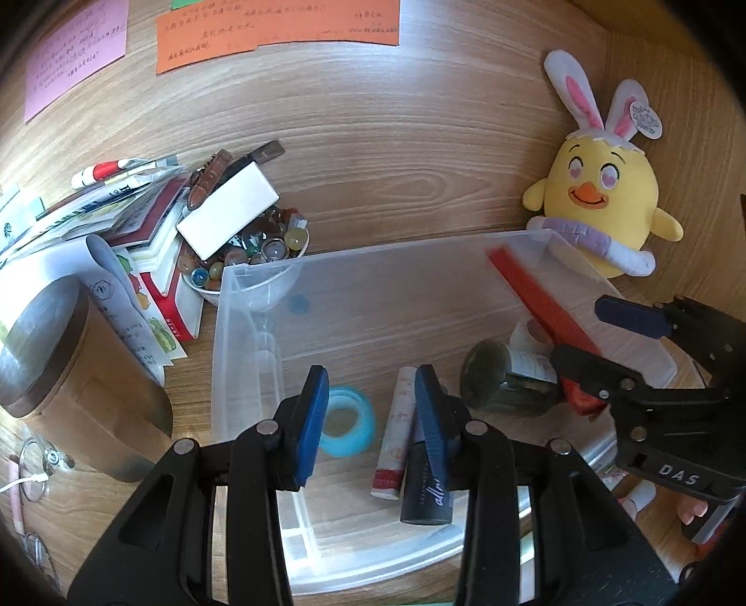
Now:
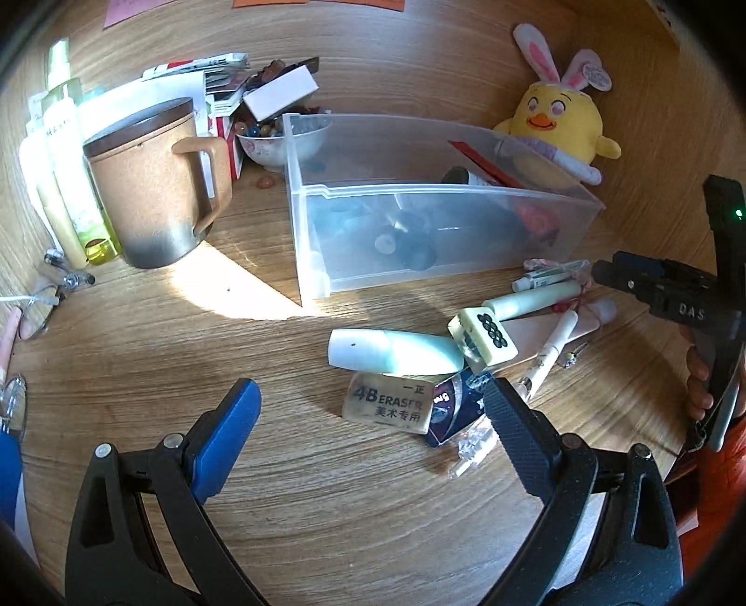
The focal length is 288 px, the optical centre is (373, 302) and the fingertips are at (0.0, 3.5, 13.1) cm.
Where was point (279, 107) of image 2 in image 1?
[228, 235]
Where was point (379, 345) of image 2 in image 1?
out of view
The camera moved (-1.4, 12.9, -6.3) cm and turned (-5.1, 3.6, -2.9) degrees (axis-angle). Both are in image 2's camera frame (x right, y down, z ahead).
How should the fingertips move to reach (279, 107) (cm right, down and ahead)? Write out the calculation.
Match in image 1: (228, 235)
Lens distortion: too large to triangulate
Estimated depth ≈ 22.9 cm
Right of the camera ≈ -9.5 cm
Down from the camera ≈ -19.6 cm
From the fingertips = (right, down, depth) - fingertips = (-9.5, -19.6, 22.9) - (0.0, 3.5, 13.1) = (-9.5, -23.1, 9.8) cm
Is that point where the fingertips would close? no
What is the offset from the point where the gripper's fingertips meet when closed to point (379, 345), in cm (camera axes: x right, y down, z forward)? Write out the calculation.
Match in image 1: out of view, so can't triangulate
Estimated depth ≈ 14.4 cm
Right of the camera = (x - centre x) · depth / focal length = (379 - 373) · 14.4 / 288 = 0.3 cm
Down from the camera = (y - centre y) · depth / focal length = (345 - 302) · 14.4 / 288 = 2.2 cm
From the fingertips = (right, down, depth) - fingertips = (0.3, 2.2, 14.4) - (0.0, 3.5, 13.1) = (0.3, -1.3, 1.3) cm
Is that point where the fingertips would close? no
